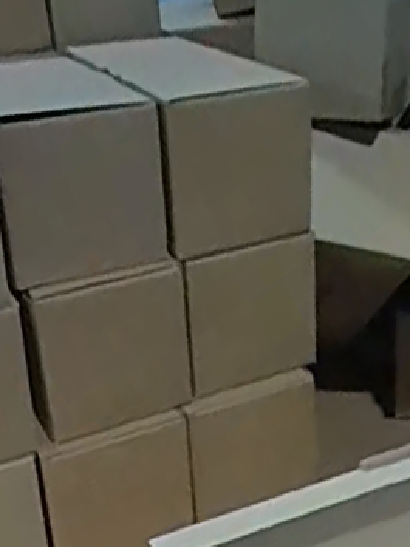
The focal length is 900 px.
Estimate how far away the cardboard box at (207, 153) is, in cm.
63.6
